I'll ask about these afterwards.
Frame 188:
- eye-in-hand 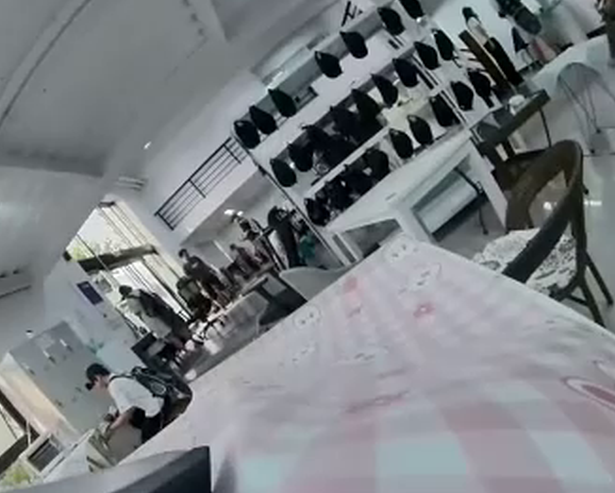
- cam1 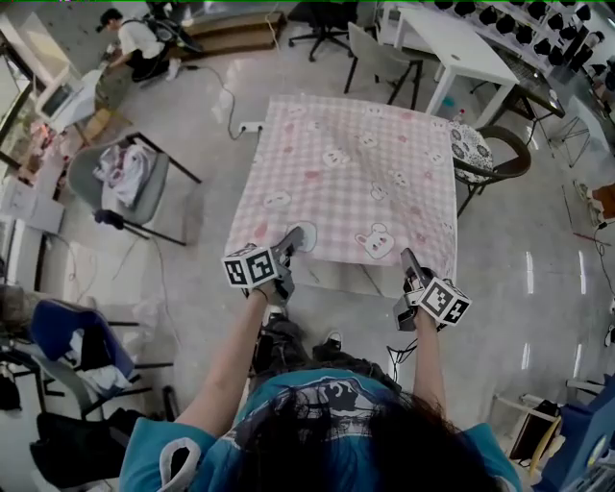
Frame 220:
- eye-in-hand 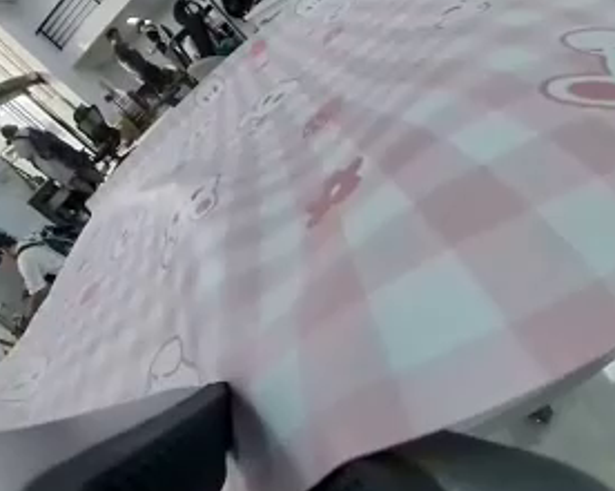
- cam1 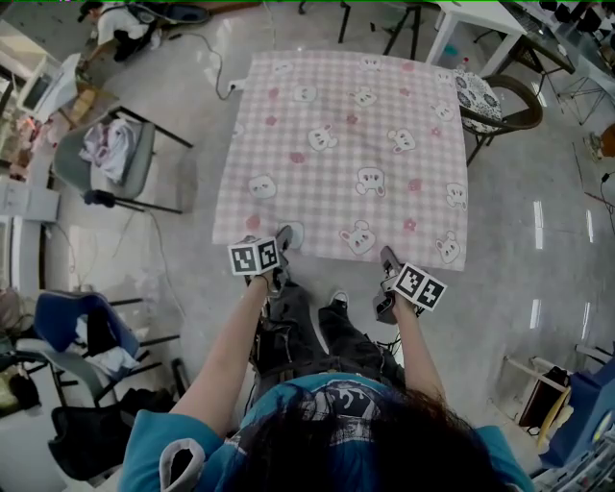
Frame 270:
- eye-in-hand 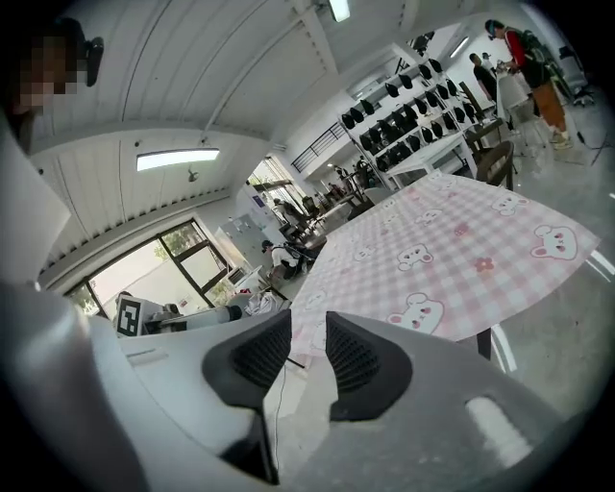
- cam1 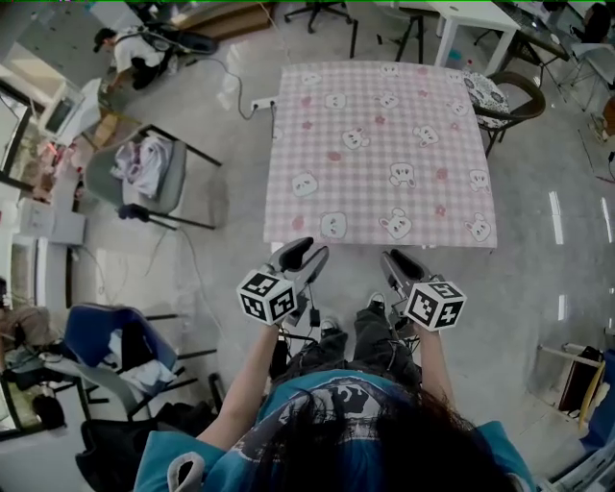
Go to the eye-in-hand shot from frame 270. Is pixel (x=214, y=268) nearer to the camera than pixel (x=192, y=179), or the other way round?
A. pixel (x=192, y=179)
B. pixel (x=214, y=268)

A

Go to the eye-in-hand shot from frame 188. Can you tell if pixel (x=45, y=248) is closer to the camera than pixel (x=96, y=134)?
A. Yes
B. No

B

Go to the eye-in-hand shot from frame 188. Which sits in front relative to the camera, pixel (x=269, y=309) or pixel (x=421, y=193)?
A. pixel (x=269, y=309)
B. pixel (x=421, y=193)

B

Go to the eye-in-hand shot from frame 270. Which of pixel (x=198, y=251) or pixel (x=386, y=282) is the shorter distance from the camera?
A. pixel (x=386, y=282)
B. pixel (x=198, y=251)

A

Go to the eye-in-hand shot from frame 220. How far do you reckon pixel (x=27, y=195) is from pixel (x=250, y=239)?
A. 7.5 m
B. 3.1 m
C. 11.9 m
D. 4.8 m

D

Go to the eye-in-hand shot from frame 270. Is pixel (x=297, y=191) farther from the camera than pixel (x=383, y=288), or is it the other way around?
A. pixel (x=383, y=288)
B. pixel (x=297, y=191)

B

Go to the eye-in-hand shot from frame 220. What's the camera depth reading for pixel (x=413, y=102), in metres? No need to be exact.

0.2 m

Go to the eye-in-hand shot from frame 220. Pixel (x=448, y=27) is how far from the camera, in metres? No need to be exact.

0.2 m

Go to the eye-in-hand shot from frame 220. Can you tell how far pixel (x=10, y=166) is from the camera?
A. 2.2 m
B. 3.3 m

B

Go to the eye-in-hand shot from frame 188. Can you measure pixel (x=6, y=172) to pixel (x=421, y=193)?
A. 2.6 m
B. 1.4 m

A

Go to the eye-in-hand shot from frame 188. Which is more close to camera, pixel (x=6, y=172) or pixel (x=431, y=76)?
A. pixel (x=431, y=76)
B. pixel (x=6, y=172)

B

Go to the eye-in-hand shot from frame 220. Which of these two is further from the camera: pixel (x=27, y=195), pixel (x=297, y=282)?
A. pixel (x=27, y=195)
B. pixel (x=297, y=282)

A

